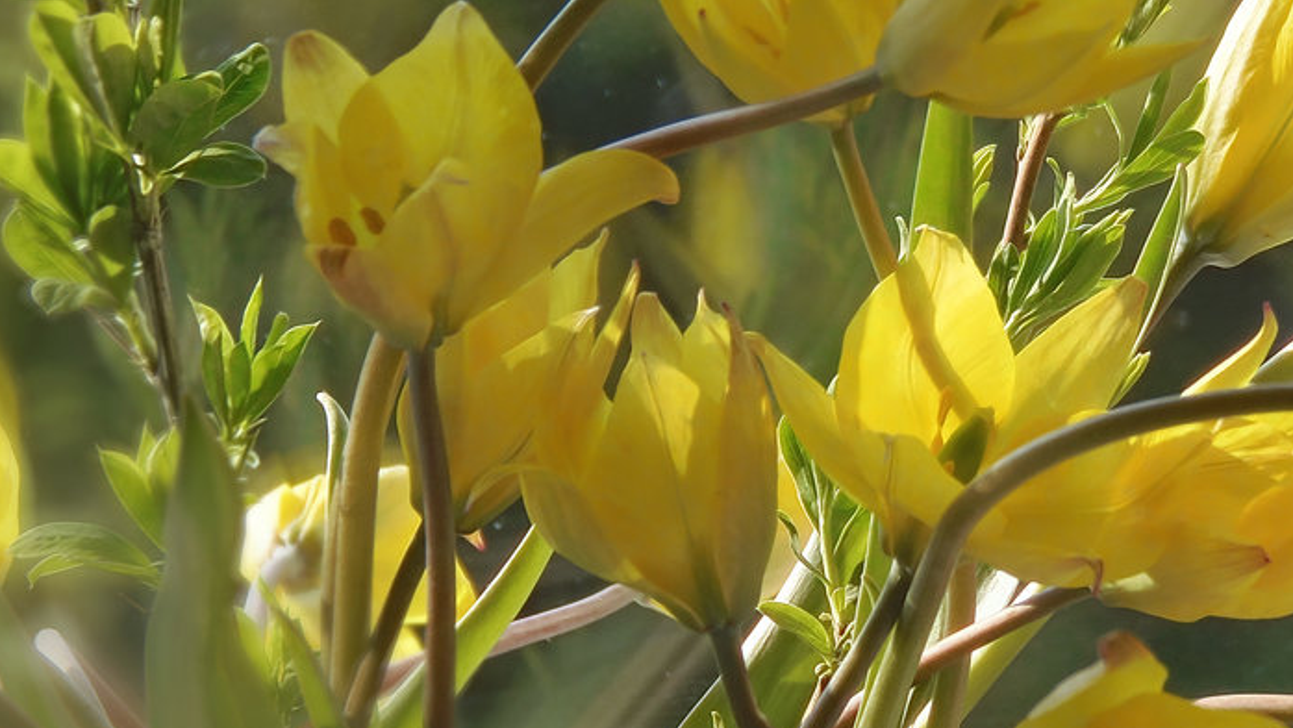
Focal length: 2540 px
Given the small green leaf at (80, 551) and pixel (623, 89), return the one farther from the camera.
pixel (623, 89)

Given pixel (1221, 106) and the yellow flower bunch at (434, 178), return the one farther from the camera.
pixel (1221, 106)

Given the yellow tulip at (1205, 512) and pixel (34, 402), return the one farther from the camera.
pixel (34, 402)

